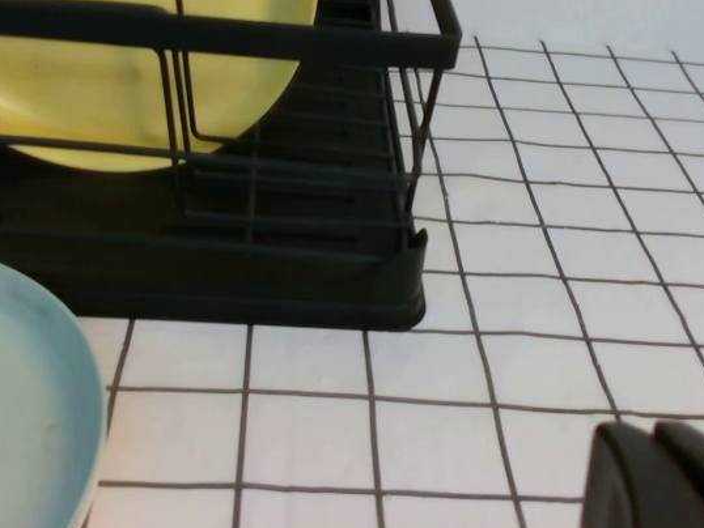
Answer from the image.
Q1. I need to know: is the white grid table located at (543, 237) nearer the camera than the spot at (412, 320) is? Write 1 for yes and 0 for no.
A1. 0

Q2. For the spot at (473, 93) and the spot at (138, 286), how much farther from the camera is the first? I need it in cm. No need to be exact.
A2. The offset in depth of the spot at (473, 93) relative to the spot at (138, 286) is 20 centimeters.

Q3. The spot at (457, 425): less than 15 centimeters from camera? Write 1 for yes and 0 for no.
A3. 0

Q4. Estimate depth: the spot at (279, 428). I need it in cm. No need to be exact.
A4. The depth of the spot at (279, 428) is 31 centimeters.

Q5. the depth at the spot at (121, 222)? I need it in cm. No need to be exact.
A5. The range from the camera to the spot at (121, 222) is 36 centimeters.

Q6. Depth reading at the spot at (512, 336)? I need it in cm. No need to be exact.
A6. From the lens, the spot at (512, 336) is about 37 centimeters away.

